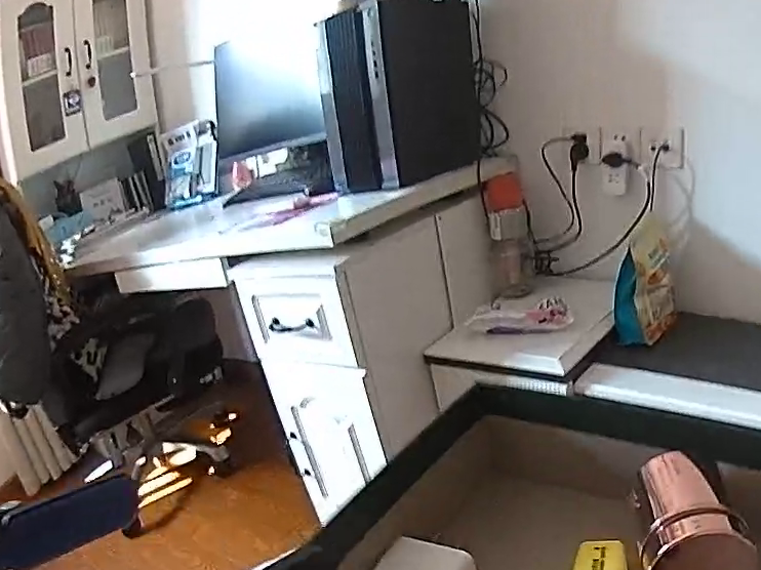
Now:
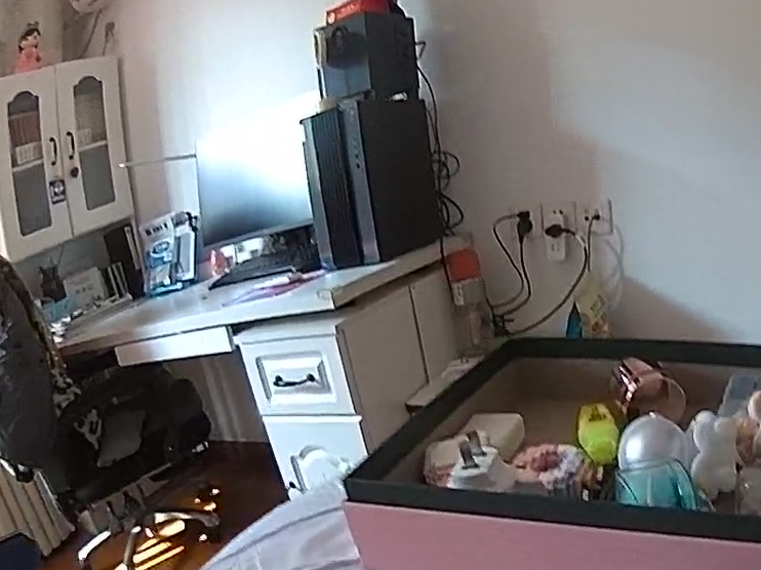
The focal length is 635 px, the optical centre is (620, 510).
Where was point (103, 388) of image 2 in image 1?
[105, 314]
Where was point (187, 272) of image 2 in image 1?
[208, 184]
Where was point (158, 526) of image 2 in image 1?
[166, 456]
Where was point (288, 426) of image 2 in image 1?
[286, 374]
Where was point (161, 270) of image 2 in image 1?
[182, 181]
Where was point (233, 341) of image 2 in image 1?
[228, 276]
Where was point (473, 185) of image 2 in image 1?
[521, 100]
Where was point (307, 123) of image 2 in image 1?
[320, 28]
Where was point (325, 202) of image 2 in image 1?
[340, 119]
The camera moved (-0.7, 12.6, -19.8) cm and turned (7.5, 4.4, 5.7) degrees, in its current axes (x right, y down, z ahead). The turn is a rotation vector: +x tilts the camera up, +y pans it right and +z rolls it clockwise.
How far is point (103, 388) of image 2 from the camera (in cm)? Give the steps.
Match in image 1: (105, 314)
Lens distortion: too large to triangulate
Depth ≈ 128.1 cm
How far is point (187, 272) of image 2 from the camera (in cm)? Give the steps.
Match in image 1: (208, 184)
Lens distortion: too large to triangulate
Depth ≈ 166.6 cm
